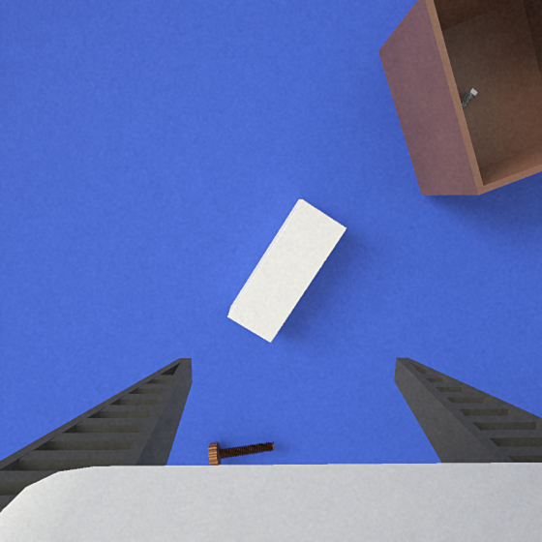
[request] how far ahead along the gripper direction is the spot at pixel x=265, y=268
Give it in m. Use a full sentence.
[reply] The approach-axis offset between the TCP and the spot at pixel x=265, y=268 is 0.155 m.
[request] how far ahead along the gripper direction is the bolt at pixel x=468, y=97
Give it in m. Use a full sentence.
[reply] The approach-axis offset between the TCP and the bolt at pixel x=468, y=97 is 0.175 m.
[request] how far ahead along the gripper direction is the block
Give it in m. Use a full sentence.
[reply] The approach-axis offset between the TCP and the block is 0.155 m.
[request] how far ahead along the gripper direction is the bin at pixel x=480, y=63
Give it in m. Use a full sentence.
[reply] The approach-axis offset between the TCP and the bin is 0.182 m.
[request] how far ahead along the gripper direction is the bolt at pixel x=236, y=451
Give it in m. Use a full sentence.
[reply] The approach-axis offset between the TCP and the bolt at pixel x=236, y=451 is 0.170 m.
